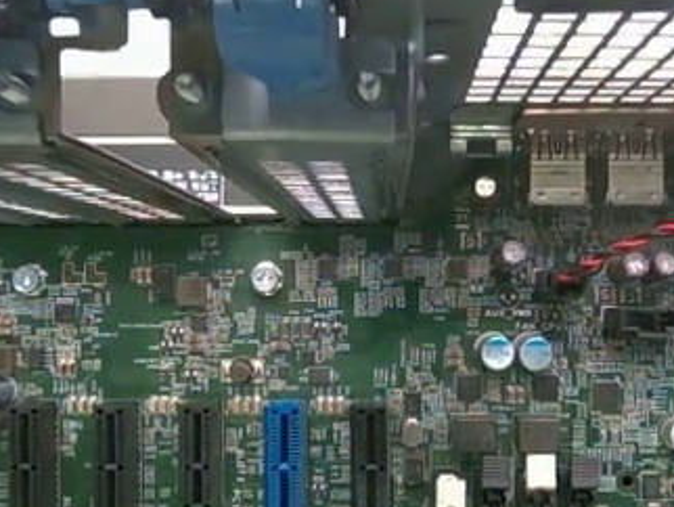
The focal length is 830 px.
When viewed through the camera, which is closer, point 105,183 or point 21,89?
point 21,89

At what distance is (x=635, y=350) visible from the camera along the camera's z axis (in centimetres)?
19.9

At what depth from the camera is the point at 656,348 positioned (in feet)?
0.65

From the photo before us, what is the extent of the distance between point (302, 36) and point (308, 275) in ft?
0.41

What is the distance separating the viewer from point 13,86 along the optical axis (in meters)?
0.10

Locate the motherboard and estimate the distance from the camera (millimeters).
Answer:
(356, 296), 204 millimeters

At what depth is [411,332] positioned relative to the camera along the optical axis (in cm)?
20.3

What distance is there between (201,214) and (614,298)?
0.10 meters

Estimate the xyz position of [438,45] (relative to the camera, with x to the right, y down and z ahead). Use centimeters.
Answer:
(1.6, -3.2, 12.7)

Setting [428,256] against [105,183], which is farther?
[428,256]

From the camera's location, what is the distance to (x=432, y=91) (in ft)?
0.51

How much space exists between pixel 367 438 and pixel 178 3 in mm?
126

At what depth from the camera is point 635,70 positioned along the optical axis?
0.468 ft

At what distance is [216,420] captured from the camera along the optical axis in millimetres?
199

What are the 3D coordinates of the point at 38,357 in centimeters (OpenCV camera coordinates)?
(-7.3, 2.6, 20.8)

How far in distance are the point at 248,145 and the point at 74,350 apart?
0.416ft

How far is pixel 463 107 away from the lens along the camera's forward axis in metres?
0.17

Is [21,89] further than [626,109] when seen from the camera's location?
No
